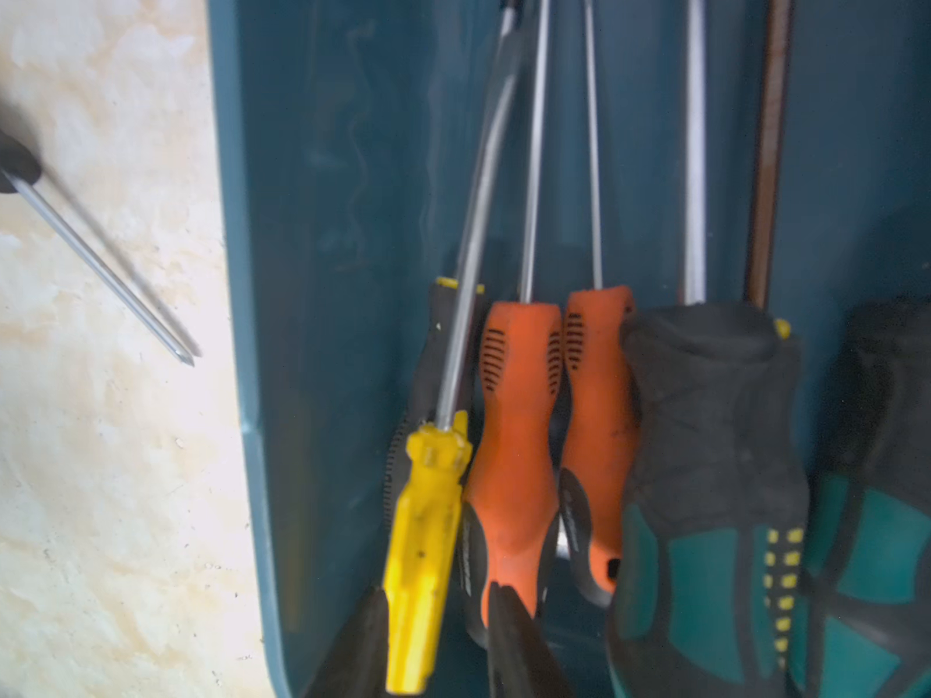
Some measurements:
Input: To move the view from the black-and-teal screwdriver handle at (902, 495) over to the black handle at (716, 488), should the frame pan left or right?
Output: left
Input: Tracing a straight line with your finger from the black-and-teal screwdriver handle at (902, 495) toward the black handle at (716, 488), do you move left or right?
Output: left
